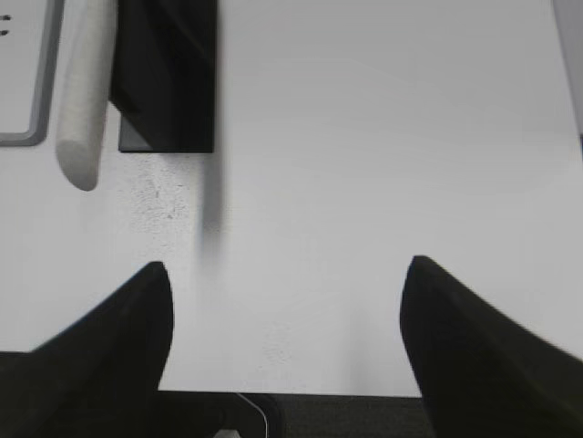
camera to the surface at (465,392) distance pls
A. 48 millimetres B. 86 millimetres

B. 86 millimetres

camera to the surface at (491,197) distance pls
A. 357 millimetres B. 252 millimetres

A. 357 millimetres

camera to the surface at (99,36) distance pls
A. 934 millimetres B. 242 millimetres C. 596 millimetres D. 380 millimetres

B. 242 millimetres

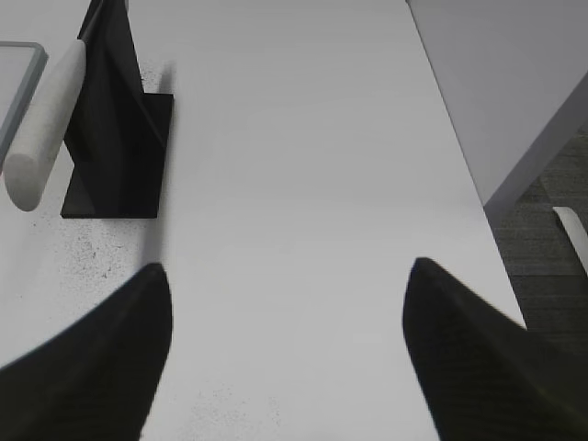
camera to the surface at (435,109) distance pls
A. 293 millimetres B. 501 millimetres

B. 501 millimetres

camera to the surface at (276,396) distance pls
A. 124 millimetres B. 501 millimetres C. 197 millimetres D. 315 millimetres

D. 315 millimetres

camera to the surface at (106,47) distance pls
A. 131 millimetres B. 211 millimetres C. 546 millimetres D. 340 millimetres

D. 340 millimetres

